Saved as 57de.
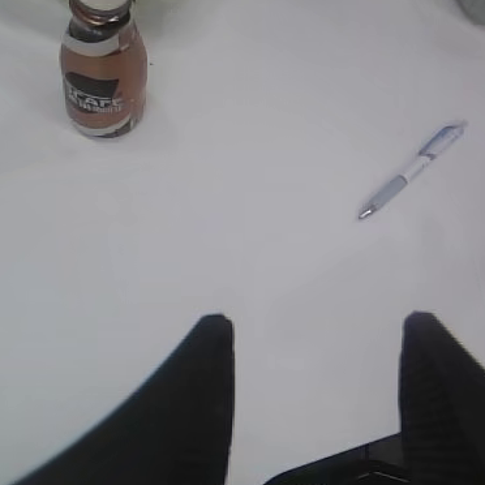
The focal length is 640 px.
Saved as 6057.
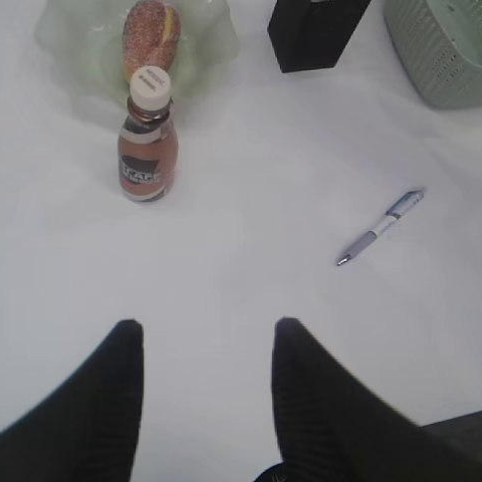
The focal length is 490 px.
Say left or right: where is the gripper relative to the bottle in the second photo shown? right
